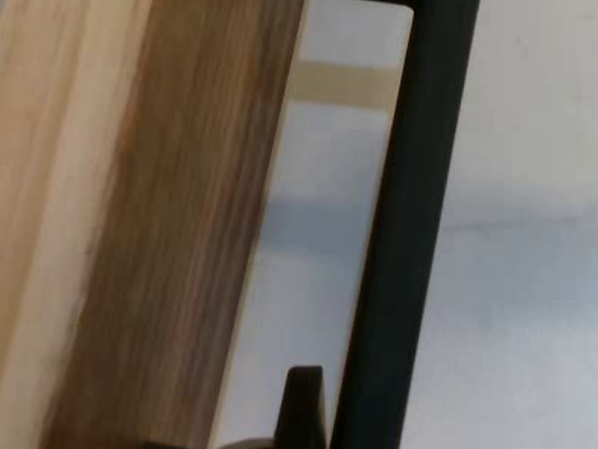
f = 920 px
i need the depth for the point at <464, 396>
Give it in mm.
259 millimeters.

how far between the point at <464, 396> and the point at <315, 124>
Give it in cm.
9.6 centimeters.

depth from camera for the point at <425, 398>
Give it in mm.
261 millimeters.

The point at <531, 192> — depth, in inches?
10.6 inches.

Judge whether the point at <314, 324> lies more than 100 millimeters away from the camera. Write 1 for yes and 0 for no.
1

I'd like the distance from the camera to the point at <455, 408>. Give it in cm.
25.8 centimeters.

